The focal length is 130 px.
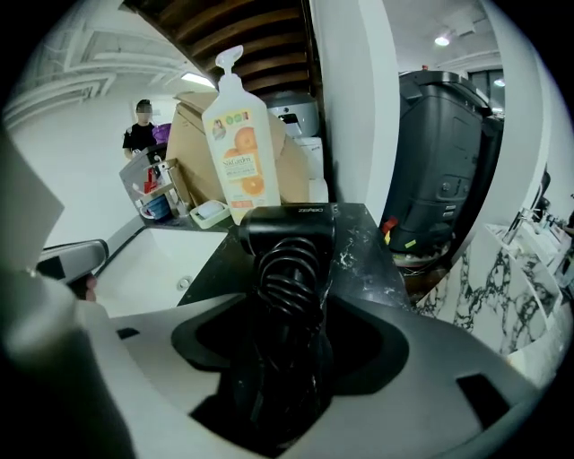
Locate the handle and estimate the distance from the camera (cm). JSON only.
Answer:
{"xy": [290, 277], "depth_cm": 11.6}

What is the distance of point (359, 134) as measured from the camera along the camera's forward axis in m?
0.49

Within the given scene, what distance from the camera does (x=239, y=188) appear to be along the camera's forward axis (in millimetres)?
218

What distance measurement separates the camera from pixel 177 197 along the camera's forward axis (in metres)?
0.32

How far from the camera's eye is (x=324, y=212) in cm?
15.3

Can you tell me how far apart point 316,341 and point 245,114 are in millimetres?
281

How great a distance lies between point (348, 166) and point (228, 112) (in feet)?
2.56

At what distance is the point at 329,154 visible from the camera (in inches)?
57.07

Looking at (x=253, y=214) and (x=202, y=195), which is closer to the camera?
(x=253, y=214)

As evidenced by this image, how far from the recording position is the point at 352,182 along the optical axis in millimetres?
675

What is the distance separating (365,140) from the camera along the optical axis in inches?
17.32

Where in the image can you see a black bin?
[447, 161]

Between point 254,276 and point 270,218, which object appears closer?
point 270,218

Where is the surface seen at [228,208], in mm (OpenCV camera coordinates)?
(-147, -49, 317)

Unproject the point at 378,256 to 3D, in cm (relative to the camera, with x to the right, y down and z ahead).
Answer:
(13.3, 4.2, 17.4)

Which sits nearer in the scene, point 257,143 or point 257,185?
point 257,143

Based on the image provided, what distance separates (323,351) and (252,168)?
0.806 feet

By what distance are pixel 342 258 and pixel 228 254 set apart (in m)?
0.18

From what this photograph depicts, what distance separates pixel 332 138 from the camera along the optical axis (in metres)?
1.20
